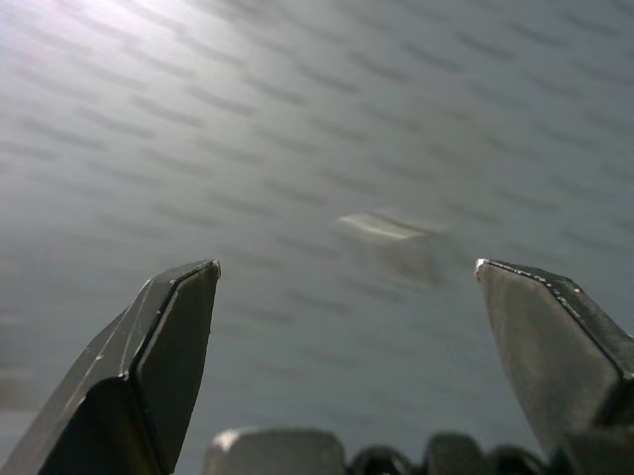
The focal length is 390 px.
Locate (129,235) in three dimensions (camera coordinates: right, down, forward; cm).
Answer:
(-9.1, -0.2, 18.8)

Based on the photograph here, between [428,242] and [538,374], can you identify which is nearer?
[538,374]

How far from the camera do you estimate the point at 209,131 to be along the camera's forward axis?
0.189 m

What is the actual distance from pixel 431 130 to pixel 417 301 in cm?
7.9

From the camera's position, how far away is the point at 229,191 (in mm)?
185

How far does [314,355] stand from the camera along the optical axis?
0.563 feet

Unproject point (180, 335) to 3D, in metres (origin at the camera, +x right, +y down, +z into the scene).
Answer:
(-0.027, 0.019, 0.077)

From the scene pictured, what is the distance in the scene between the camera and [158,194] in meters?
0.188

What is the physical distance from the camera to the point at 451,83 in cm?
18.1

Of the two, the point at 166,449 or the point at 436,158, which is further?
the point at 436,158

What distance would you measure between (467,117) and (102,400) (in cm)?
17.7

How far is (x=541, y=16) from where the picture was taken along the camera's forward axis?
0.179 m

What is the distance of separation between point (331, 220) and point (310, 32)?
93 mm

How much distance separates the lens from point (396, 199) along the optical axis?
178 millimetres

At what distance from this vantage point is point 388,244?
0.175 metres

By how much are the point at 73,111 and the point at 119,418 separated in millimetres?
188

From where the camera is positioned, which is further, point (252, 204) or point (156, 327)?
point (252, 204)

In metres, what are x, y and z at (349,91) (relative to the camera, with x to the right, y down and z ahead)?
(0.015, -0.071, 0.185)

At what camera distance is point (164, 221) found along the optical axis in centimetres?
18.8

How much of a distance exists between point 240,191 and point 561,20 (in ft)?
0.556

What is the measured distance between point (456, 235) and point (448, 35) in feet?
0.313
